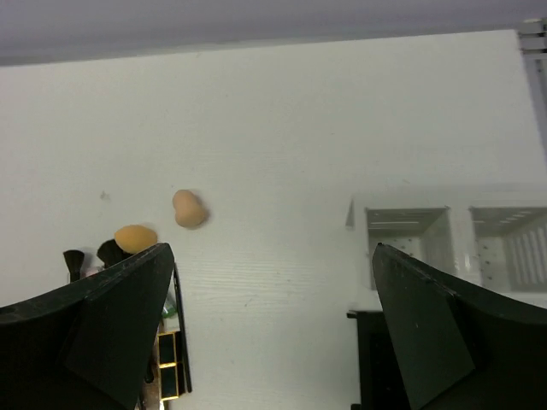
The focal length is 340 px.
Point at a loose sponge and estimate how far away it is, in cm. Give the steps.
Location: (188, 208)
Edges: (176, 193), (199, 226)
Size in the image = sqrt((199 - 176)**2 + (226 - 193)**2) = 40 px
Physical size ~ 5.5 cm
Distance = focal length * physical size / size in the image = 340 * 5.5 / 40 = 46.8 cm
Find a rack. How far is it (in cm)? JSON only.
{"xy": [459, 240], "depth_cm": 29.4}
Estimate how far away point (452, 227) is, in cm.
29.8
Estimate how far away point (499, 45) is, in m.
0.489
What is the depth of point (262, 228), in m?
0.456
